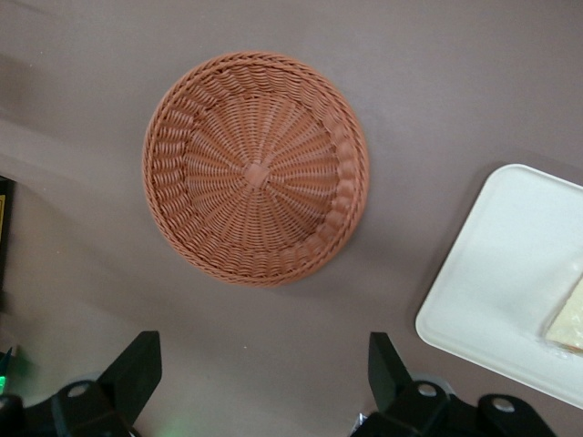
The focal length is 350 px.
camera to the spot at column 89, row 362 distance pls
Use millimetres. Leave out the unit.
617
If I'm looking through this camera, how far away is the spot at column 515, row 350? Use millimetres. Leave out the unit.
476
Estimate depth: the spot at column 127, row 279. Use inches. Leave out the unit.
22.4
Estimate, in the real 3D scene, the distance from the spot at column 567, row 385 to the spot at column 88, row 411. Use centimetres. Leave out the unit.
59.2
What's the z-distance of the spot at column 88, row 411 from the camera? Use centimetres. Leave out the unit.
9.4
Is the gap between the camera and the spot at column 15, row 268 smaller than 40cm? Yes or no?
no
